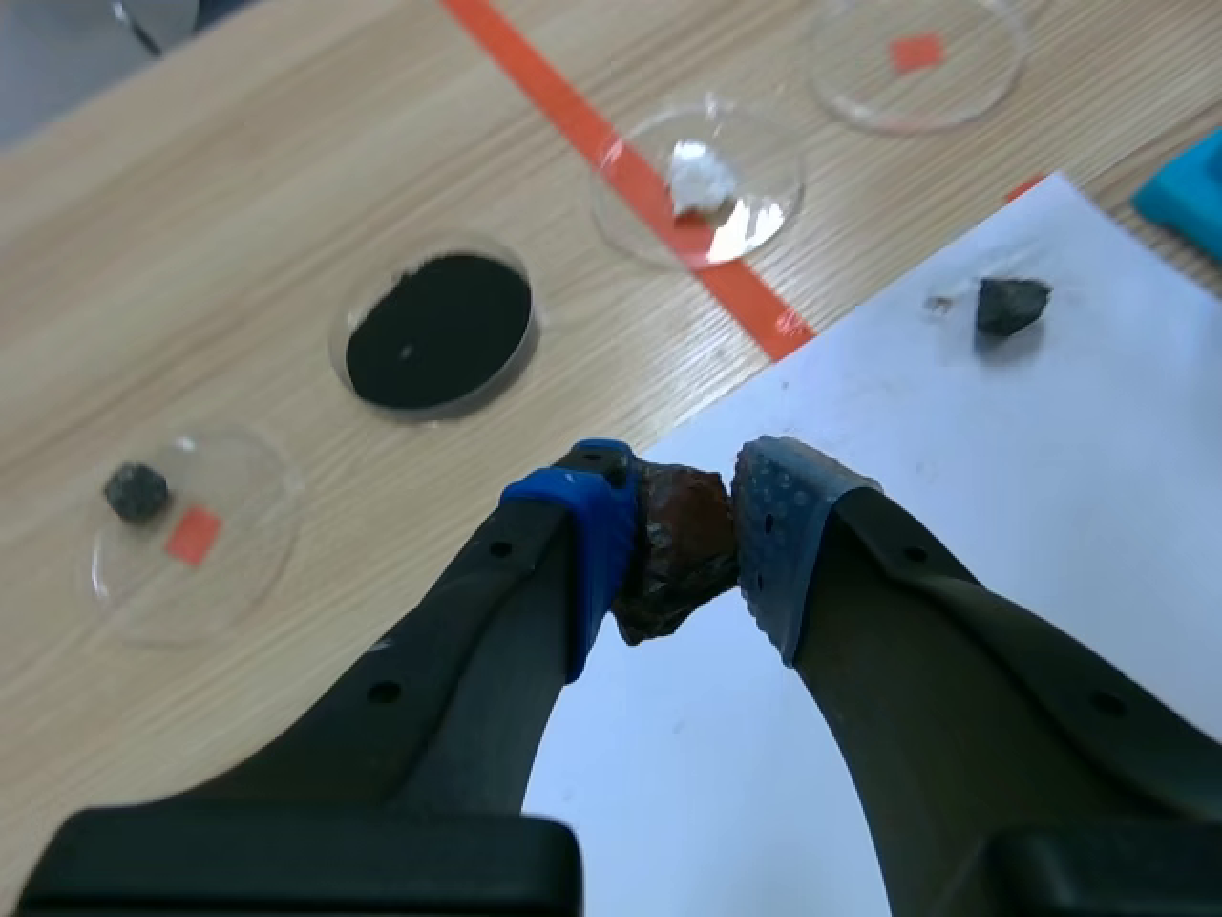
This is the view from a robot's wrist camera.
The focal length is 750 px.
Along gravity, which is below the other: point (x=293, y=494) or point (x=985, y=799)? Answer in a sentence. It's point (x=293, y=494).
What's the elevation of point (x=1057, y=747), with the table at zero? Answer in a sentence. Its height is 17.2 cm.
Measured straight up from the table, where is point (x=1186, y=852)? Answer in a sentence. It's 19.2 cm up.
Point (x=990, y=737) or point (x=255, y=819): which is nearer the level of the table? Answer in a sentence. It's point (x=990, y=737).
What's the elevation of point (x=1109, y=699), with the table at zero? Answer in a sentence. Its height is 16.9 cm.
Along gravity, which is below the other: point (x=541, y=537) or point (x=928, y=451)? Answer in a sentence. Point (x=928, y=451) is lower.
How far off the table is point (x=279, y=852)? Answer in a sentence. It's 20.2 cm up.
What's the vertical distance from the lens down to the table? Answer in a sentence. The camera is at 25.2 cm.
